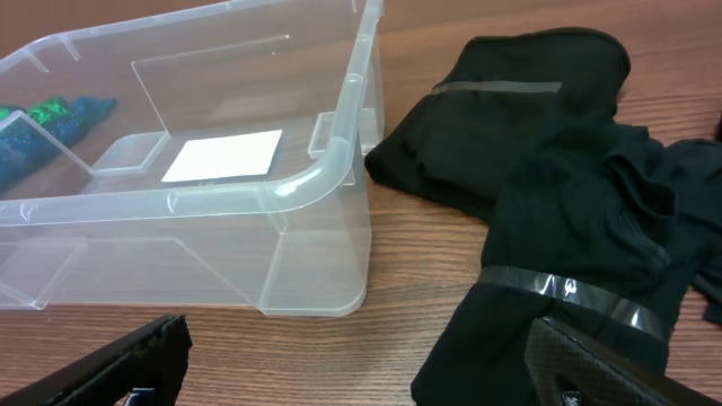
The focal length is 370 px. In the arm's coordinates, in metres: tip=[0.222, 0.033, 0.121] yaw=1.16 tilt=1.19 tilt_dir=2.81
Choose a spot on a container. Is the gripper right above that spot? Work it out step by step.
Container: pixel (244, 67)
Going straight down, the gripper lands: below the image
Offset right in the image ≈ -0.140 m
Offset up in the image ≈ 0.336 m
Image right, in the arm's axes = (cos(yaw), sin(yaw)) = (cos(1.16), sin(1.16)) = (0.399, 0.917)
Image up, in the arm's axes = (-sin(yaw), cos(yaw)) = (-0.917, 0.399)
Move = offset right * image right + offset up * image up = -0.140 * (0.399, 0.917) + 0.336 * (-0.917, 0.399) = (-0.364, 0.006) m
Goal = tip + move = (0.222, 0.033) + (-0.364, 0.006) = (-0.142, 0.039) m
Length of the move = sqrt((-0.364)^2 + 0.006^2) = 0.364 m
Lined up (within 0.02 m)? 0.364 >= 0.02, so no
